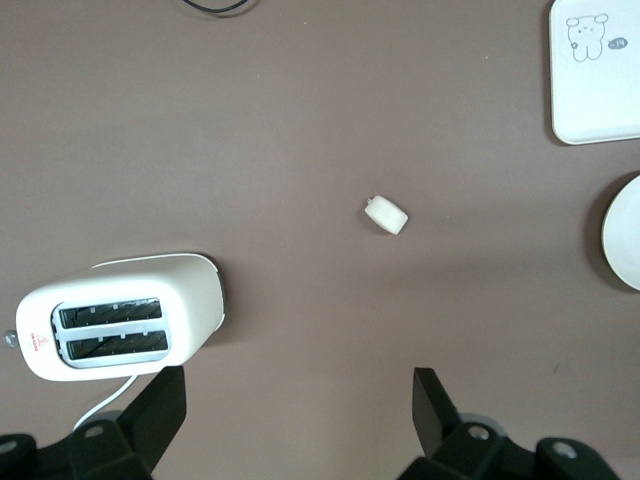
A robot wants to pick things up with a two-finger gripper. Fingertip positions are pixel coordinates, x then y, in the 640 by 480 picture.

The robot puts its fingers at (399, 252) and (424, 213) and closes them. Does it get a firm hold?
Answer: No

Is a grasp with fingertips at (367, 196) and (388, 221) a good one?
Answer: No

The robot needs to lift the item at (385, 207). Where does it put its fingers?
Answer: [[374, 228], [396, 199]]

